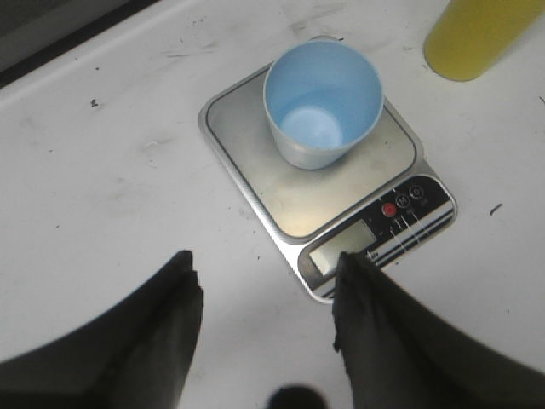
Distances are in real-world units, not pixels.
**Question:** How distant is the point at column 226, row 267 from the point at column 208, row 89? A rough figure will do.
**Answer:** 166 mm.

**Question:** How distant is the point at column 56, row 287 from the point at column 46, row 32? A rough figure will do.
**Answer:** 224 mm.

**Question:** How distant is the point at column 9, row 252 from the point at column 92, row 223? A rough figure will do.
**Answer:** 70 mm.

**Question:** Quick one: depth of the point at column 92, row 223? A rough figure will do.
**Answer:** 359 mm.

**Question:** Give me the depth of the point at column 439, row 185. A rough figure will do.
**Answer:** 352 mm.

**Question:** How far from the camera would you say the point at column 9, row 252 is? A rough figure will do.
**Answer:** 351 mm.

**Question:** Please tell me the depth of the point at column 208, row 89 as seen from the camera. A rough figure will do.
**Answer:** 393 mm.

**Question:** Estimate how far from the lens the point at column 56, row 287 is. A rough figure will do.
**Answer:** 345 mm.

